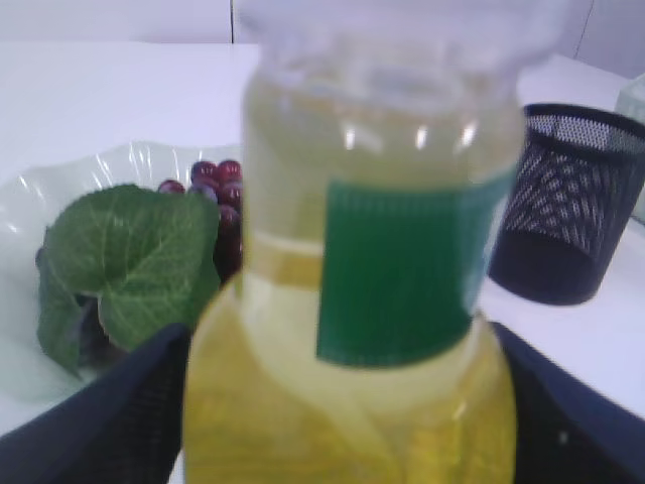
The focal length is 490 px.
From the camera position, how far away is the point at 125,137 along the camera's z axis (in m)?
0.46

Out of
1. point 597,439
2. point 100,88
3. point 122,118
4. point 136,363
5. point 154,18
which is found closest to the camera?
point 597,439

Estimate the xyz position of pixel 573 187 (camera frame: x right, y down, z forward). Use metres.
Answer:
(0.143, -0.022, 0.285)

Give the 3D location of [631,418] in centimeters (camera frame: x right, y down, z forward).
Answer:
(4.8, 3.0, 7.8)

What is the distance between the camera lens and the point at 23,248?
285 millimetres

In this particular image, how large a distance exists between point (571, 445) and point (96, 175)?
0.33 m

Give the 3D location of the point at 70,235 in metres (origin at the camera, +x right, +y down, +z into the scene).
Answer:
(-0.107, 0.004, 0.211)

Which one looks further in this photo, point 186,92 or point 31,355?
point 186,92

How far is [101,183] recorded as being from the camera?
33.6 cm

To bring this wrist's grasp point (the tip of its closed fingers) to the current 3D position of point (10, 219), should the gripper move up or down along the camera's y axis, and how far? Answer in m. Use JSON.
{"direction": "up", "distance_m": 0.036}

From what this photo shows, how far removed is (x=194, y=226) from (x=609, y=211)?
0.23 metres

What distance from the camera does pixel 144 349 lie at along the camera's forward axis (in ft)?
0.34

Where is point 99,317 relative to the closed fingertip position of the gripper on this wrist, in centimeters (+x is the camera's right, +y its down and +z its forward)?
(-9.8, 0.7, 9.4)

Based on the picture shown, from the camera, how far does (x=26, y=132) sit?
452mm

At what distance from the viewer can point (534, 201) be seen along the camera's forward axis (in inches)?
11.87

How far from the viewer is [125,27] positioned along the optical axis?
29.60 inches

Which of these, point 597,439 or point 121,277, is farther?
point 121,277

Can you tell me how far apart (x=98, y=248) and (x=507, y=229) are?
0.25 meters

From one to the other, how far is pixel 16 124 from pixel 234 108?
208mm

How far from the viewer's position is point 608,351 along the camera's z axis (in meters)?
0.28

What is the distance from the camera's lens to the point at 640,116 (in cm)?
38.4

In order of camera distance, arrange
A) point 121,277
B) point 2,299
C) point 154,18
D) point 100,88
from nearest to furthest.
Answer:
1. point 121,277
2. point 2,299
3. point 100,88
4. point 154,18

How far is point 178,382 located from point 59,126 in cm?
43.9

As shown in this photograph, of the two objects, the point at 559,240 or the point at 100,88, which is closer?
the point at 559,240

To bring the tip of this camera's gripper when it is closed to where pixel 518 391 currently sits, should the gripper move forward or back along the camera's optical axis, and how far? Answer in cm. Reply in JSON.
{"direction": "back", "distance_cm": 2.7}

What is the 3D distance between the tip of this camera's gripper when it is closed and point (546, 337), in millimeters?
214

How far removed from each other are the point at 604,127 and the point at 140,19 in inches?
26.33
